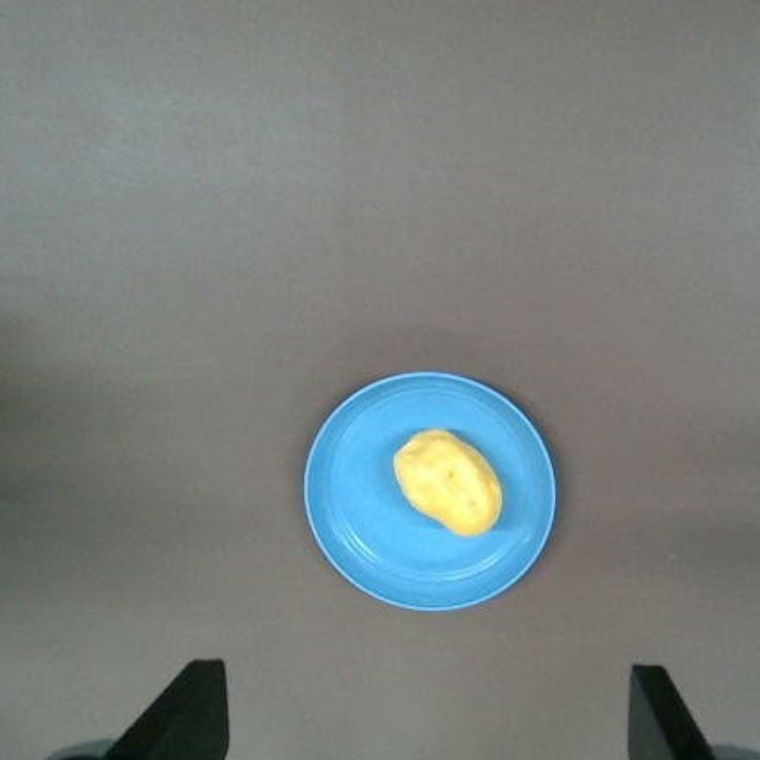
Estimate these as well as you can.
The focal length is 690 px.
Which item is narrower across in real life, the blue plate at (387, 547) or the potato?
the potato

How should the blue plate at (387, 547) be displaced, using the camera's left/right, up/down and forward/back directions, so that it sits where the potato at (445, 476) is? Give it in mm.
52mm to the right / 64mm up / 70mm back

